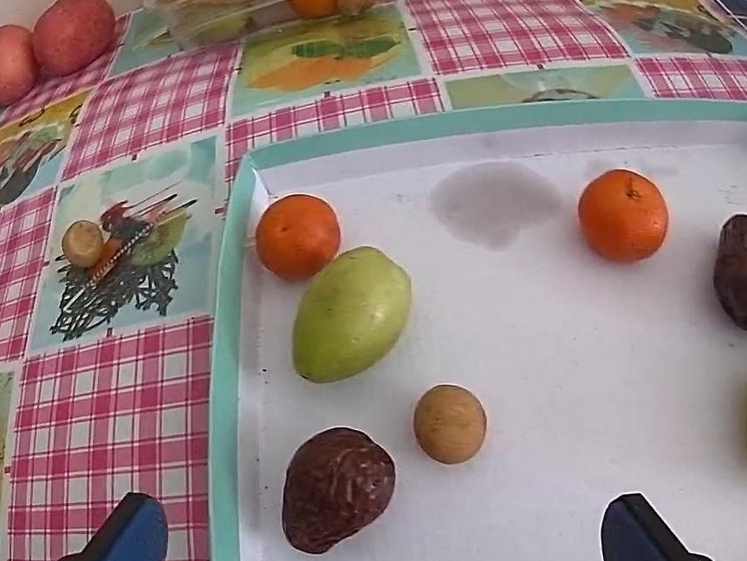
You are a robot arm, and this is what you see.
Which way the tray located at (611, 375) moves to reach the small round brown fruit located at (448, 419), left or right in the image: left.
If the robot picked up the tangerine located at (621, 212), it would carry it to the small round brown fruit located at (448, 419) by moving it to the left in the frame.
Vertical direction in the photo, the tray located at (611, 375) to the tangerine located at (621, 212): up.
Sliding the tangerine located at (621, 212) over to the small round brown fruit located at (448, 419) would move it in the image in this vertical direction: down.
